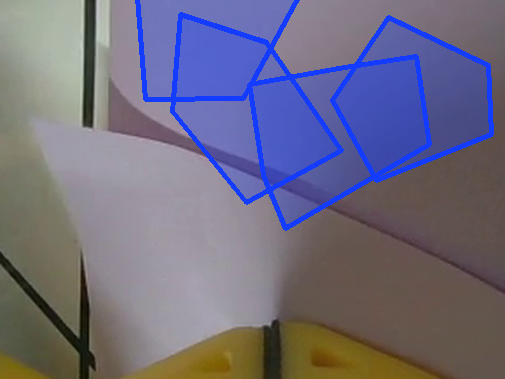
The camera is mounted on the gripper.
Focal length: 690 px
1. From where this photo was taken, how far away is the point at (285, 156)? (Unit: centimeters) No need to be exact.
9 cm
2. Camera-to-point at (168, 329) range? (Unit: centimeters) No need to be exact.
12 cm
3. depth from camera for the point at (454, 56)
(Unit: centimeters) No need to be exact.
7 cm
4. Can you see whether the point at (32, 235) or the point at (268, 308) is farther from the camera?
the point at (32, 235)
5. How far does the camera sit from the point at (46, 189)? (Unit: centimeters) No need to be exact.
15 cm
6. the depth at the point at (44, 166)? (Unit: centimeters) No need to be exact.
15 cm
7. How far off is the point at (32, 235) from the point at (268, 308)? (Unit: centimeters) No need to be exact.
8 cm
